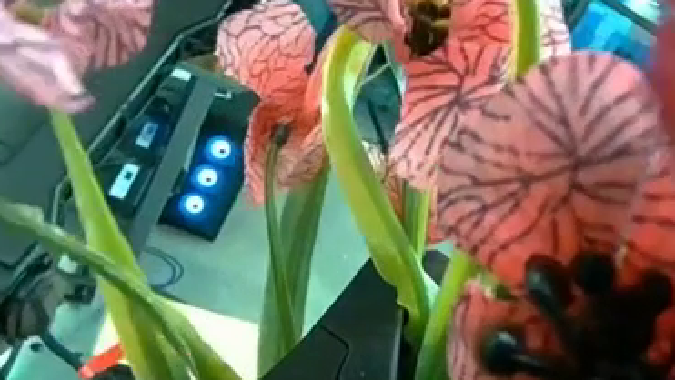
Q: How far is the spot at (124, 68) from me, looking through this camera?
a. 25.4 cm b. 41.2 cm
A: b
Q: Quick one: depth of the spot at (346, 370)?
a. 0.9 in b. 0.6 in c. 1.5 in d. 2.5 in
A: d
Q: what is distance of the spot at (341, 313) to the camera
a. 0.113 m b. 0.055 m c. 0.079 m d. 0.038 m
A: c
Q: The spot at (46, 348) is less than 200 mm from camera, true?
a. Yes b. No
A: b
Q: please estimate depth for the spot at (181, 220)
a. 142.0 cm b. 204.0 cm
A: b
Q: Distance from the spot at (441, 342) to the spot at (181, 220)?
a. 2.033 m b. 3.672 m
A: a
